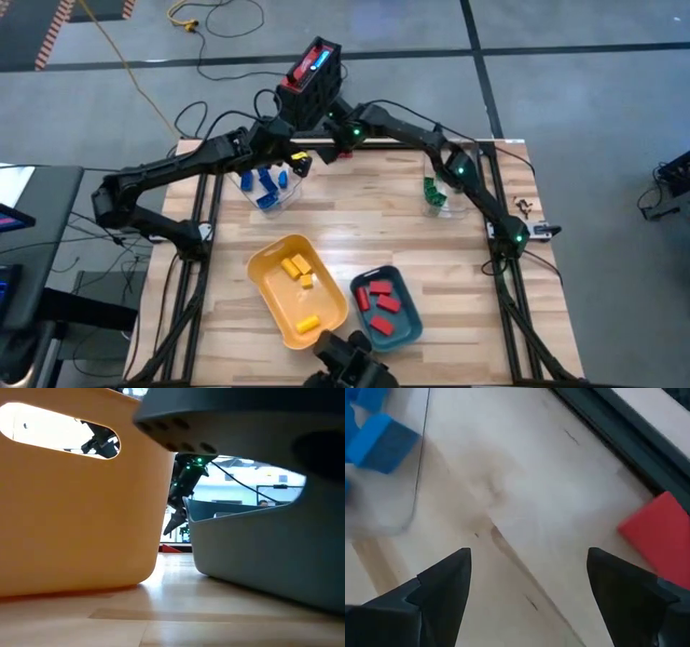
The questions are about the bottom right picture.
the red block located at [668, 542] left/right from fingers (cm; positive means right) ... +7.8
axial distance tip to the red block located at [668, 542] (cm) ... 1.8
